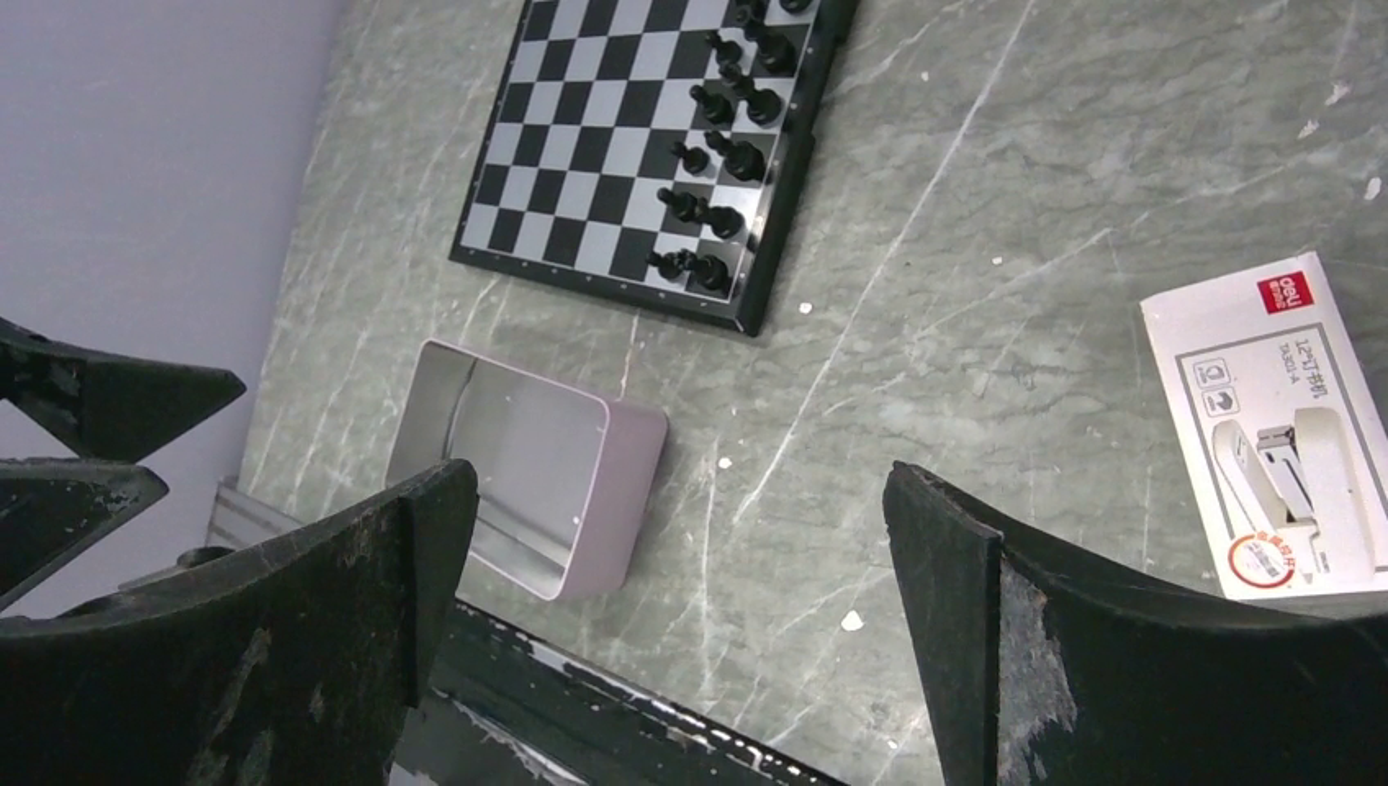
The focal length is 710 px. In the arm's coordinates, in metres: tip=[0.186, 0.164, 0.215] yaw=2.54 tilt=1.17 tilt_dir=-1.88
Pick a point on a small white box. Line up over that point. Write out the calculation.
Small white box: pixel (1279, 426)
Spot straight below the gripper: (961, 510)
Offset right in the picture ~ 0.114 m
Offset up in the picture ~ 0.023 m
Picture right, in the arm's axes = (cos(yaw), sin(yaw)) = (cos(2.54), sin(2.54)) = (-0.824, 0.566)
Picture up, in the arm's axes = (-sin(yaw), cos(yaw)) = (-0.566, -0.824)
Move = offset right * picture right + offset up * picture up = 0.114 * (-0.824, 0.566) + 0.023 * (-0.566, -0.824) = (-0.107, 0.046) m
New position = tip + move = (0.186, 0.164) + (-0.107, 0.046) = (0.079, 0.210) m
Length of the move = sqrt((-0.107)**2 + 0.046**2) = 0.116 m
Lined up to begin with (within 0.02 m)? 0.116 >= 0.02, so no
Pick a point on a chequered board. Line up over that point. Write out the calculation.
Chequered board: pixel (565, 221)
Spot straight below the gripper: (961, 510)
Offset right in the picture ~ -0.238 m
Offset up in the picture ~ 0.195 m
Picture right, in the arm's axes = (cos(yaw), sin(yaw)) = (cos(2.54), sin(2.54)) = (-0.824, 0.566)
Picture up, in the arm's axes = (-sin(yaw), cos(yaw)) = (-0.566, -0.824)
Move = offset right * picture right + offset up * picture up = -0.238 * (-0.824, 0.566) + 0.195 * (-0.566, -0.824) = (0.086, -0.295) m
New position = tip + move = (0.186, 0.164) + (0.086, -0.295) = (0.272, -0.131) m
Length of the move = sqrt(0.086**2 + (-0.295)**2) = 0.307 m
Lined up to begin with (within 0.02 m)? 0.307 >= 0.02, so no
